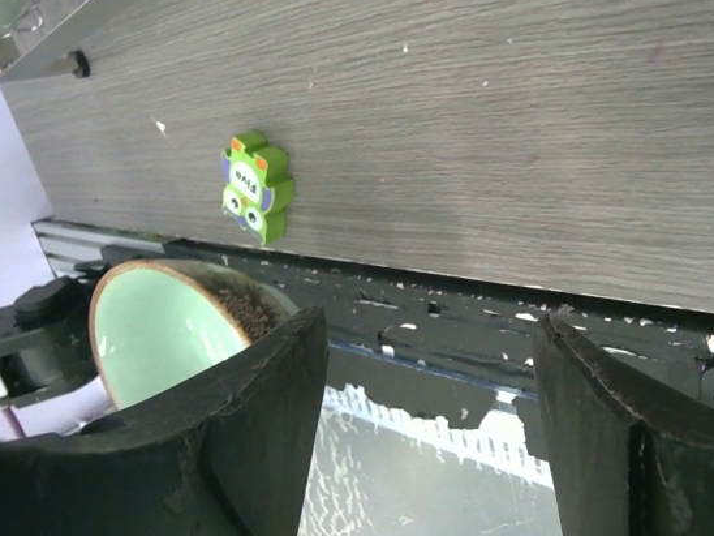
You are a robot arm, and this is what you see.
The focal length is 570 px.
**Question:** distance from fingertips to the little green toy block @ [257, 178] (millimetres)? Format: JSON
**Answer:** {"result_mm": 263}

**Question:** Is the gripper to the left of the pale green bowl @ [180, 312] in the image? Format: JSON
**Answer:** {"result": false}

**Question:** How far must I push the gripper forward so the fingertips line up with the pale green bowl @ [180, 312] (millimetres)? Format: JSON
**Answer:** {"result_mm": 66}

